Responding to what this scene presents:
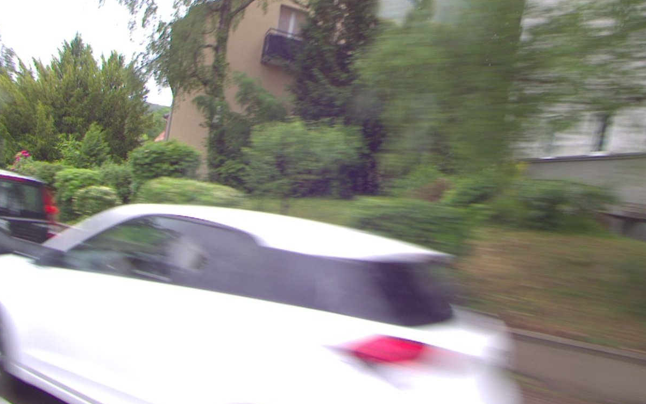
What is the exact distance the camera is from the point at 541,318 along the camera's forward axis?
5749mm

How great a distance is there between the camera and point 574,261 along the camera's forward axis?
739cm

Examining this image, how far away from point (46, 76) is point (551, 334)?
86.1ft

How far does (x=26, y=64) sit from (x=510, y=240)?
24.2 meters

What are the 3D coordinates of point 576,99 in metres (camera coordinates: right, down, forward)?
(2.34, -0.91, 5.00)

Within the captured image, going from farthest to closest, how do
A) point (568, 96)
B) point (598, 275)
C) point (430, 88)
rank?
point (598, 275) > point (430, 88) > point (568, 96)

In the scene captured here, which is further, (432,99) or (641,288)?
(641,288)

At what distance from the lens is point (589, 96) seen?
4.94m

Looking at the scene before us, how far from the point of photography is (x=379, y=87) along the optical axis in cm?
576

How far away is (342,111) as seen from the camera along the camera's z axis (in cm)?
1598

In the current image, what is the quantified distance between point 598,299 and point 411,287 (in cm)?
399

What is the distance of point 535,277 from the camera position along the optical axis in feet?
22.7

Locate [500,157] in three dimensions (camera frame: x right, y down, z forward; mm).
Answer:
(1975, -482, 6010)

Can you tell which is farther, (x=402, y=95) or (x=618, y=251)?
(x=618, y=251)

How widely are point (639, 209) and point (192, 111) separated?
16.0 metres

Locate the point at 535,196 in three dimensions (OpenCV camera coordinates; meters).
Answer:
(3.80, -0.10, 9.64)

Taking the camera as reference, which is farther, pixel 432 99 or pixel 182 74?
pixel 182 74

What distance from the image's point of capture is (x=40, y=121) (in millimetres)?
22922

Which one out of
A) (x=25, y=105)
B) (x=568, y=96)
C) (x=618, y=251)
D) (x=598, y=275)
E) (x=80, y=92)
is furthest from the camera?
(x=80, y=92)

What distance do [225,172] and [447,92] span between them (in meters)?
12.2

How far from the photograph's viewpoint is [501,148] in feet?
19.9

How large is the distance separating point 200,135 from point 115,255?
1855cm

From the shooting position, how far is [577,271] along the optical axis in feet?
23.1
